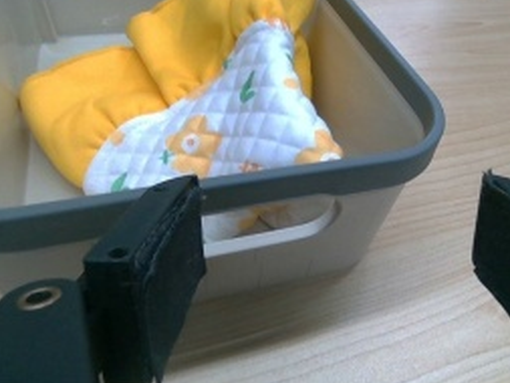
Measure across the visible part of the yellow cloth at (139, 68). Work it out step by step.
Physical size ≈ 17.1 cm
Endpoints: (25, 114), (314, 0)
Size in pixels = √((314 − 25)² + (114 − 0)²) = 311 px
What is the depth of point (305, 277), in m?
0.21
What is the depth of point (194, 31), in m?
0.24
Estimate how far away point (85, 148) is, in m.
0.22
